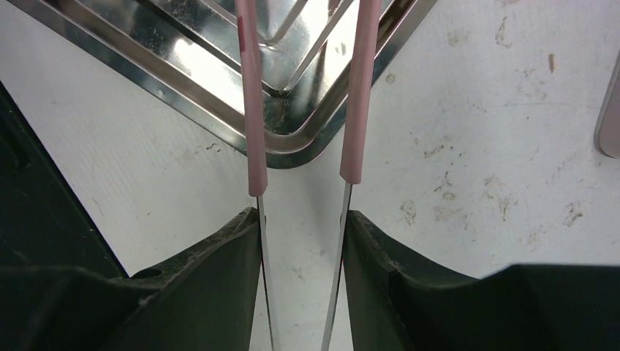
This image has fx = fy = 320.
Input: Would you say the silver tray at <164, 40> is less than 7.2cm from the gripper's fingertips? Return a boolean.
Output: false
